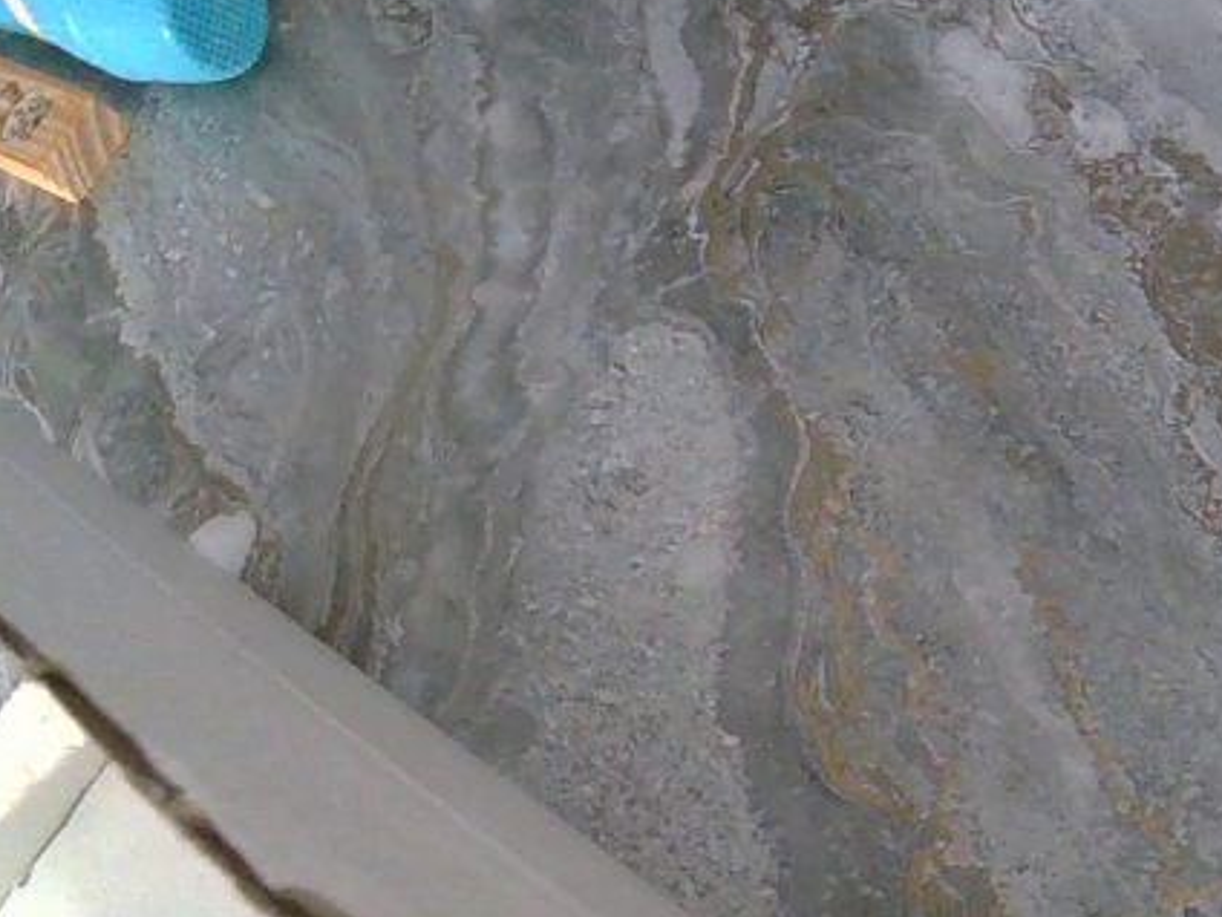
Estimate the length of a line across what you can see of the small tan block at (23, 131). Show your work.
Physical span ≈ 3.3 cm
Edges: (3, 174), (50, 75)
Span in the image = √((50 - 3)² + (174 - 75)²) = 110 px
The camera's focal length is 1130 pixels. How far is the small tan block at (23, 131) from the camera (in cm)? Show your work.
Distance from the camera = focal length · physical span / span in the image = 1130 · 3.3 / 110 = 33.9 cm
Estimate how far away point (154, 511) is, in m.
0.29
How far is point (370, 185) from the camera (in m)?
0.31
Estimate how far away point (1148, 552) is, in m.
0.23
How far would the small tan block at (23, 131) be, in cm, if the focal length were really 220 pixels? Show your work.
Distance from the camera = focal length · physical span / span in the image = 220 · 3.3 / 110 = 6.6 cm
